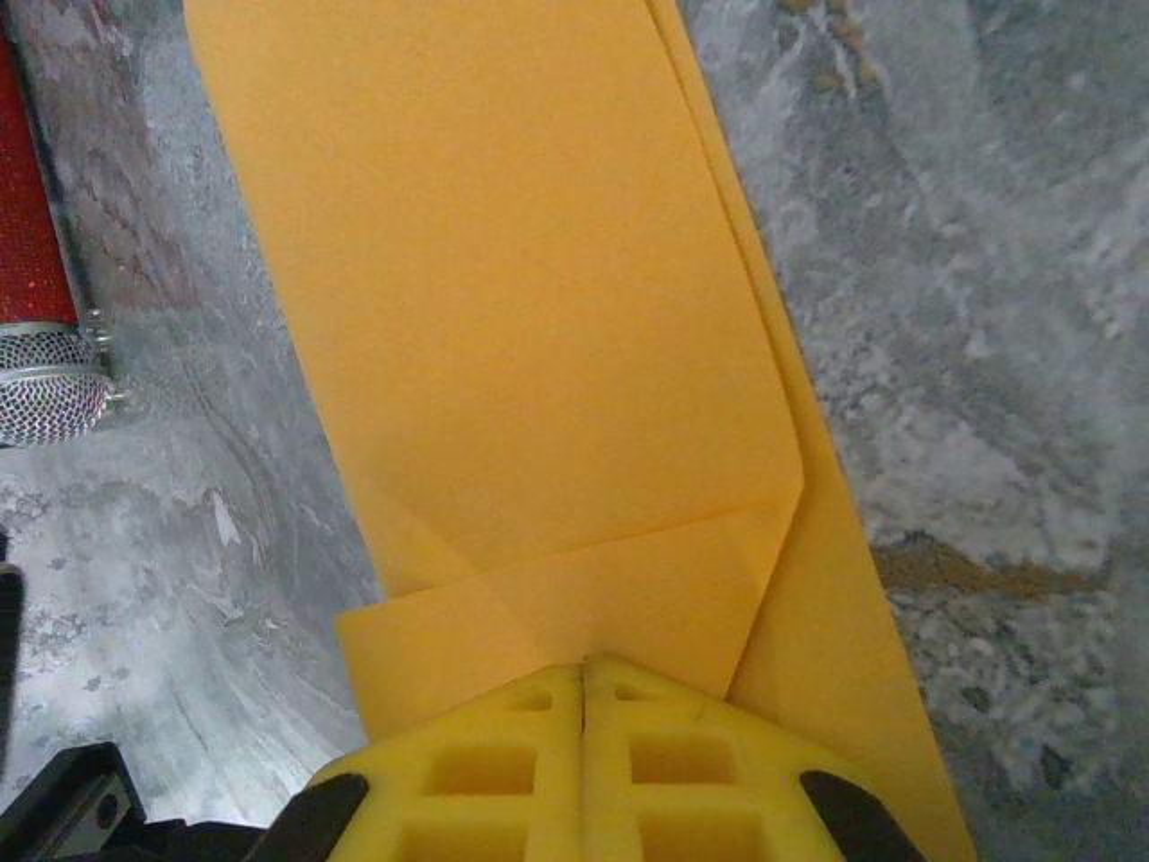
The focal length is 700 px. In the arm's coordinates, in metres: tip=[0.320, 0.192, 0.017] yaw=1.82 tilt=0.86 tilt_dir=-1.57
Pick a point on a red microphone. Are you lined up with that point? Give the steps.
Red microphone: at (54, 372)
Going straight down, the gripper lands at: (599, 688)
Gap right in the picture ≈ -0.283 m
Gap up in the picture ≈ 0.014 m
Picture right, in the arm's axes = (cos(yaw), sin(yaw)) = (cos(1.82), sin(1.82)) = (-0.247, 0.969)
Picture up, in the arm's axes = (-sin(yaw), cos(yaw)) = (-0.969, -0.247)
Move = gap right × picture right + gap up × picture up = -0.283 × (-0.247, 0.969) + 0.014 × (-0.969, -0.247) = (0.056, -0.278) m
Goal = tip + move = (0.320, 0.192) + (0.056, -0.278) = (0.376, -0.086) m
Distance to move = √(0.056² + (-0.278)²) = 0.284 m
Lined up (within 0.02 m)? 0.284 ≥ 0.02, so no
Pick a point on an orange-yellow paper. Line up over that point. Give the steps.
Orange-yellow paper: at (512, 250)
Going straight down, the gripper lands at: (599, 688)
Gap right in the picture ≈ -0.011 m
Gap up in the picture ≈ 0.058 m
Picture right, in the arm's axes = (cos(yaw), sin(yaw)) = (cos(1.82), sin(1.82)) = (-0.247, 0.969)
Picture up, in the arm's axes = (-sin(yaw), cos(yaw)) = (-0.969, -0.247)
Move = gap right × picture right + gap up × picture up = -0.011 × (-0.247, 0.969) + 0.058 × (-0.969, -0.247) = (-0.053, -0.025) m
Goal = tip + move = (0.320, 0.192) + (-0.053, -0.025) = (0.267, 0.167) m
Distance to move = √((-0.053)² + (-0.025)²) = 0.059 m
Lined up before moving (within 0.02 m)? 0.059 ≥ 0.02, so no
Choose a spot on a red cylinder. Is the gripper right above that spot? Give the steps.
Red cylinder: at (33, 282)
Going straight down, the gripper lands at: (599, 688)
Gap right in the picture ≈ -0.303 m
Gap up in the picture ≈ 0.049 m
Picture right, in the arm's axes = (cos(yaw), sin(yaw)) = (cos(1.82), sin(1.82)) = (-0.247, 0.969)
Picture up, in the arm's axes = (-sin(yaw), cos(yaw)) = (-0.969, -0.247)
Move = gap right × picture right + gap up × picture up = -0.303 × (-0.247, 0.969) + 0.049 × (-0.969, -0.247) = (0.027, -0.306) m
Goal = tip + move = (0.320, 0.192) + (0.027, -0.306) = (0.347, -0.114) m
Distance to move = √(0.027² + (-0.306)²) = 0.307 m
Lined up (within 0.02 m)? 0.307 ≥ 0.02, so no
